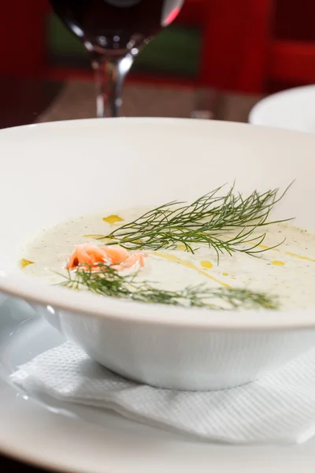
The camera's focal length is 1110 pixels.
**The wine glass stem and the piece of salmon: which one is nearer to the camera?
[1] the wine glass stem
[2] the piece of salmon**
2

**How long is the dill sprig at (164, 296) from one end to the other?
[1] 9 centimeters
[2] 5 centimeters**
1

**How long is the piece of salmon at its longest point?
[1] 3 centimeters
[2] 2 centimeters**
1

